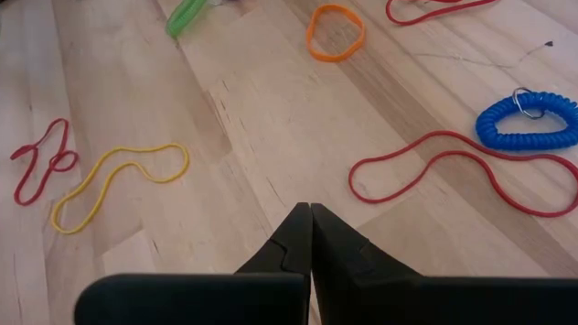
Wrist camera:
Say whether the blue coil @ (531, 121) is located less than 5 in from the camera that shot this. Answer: No
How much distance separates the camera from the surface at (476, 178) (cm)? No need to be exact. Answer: The camera is 19 cm from the surface at (476, 178).
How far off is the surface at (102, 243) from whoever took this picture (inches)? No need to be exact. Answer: Around 9 in.
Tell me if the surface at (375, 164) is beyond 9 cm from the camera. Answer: Yes
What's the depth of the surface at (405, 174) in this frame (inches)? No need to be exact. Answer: 8 in or so.
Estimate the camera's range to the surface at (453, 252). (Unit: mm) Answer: Maybe 175 mm.
